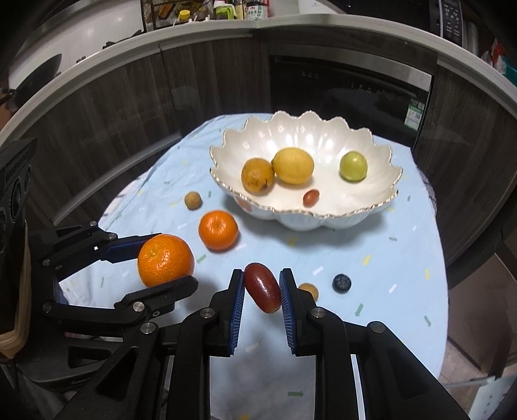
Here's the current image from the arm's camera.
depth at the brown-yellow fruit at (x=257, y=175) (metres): 0.27
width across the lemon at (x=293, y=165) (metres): 0.06
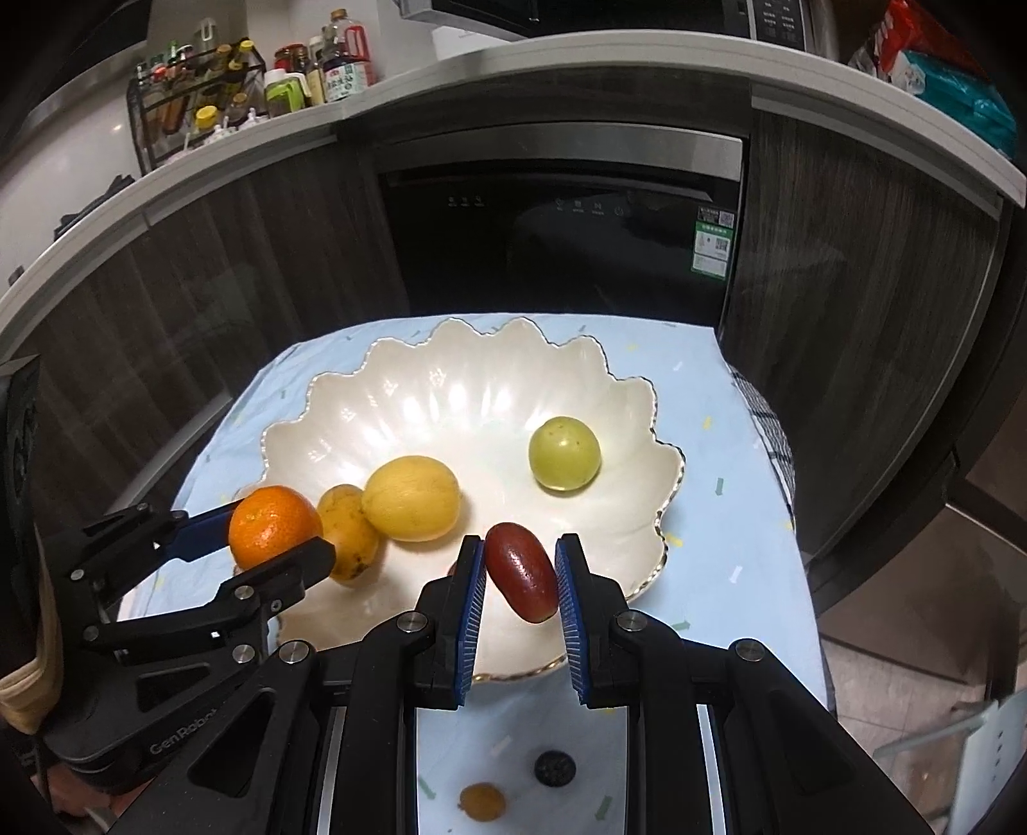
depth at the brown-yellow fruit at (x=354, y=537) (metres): 0.22
